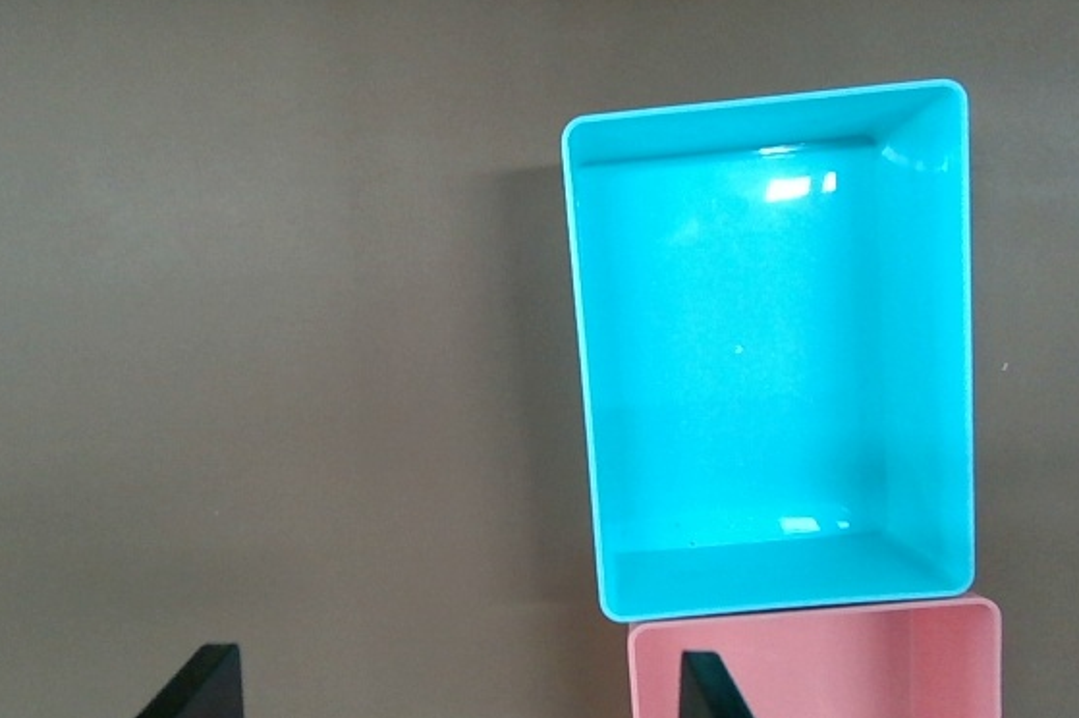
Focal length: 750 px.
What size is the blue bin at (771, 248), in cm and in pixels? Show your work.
Real size ≈ 31.6 cm
Edges: (762, 98), (802, 604)
Size in the image = sqrt((802 - 762)^2 + (604 - 98)^2) = 508 px
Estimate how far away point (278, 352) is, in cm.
56.7
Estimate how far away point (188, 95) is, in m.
0.543
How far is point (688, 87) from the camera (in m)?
0.529
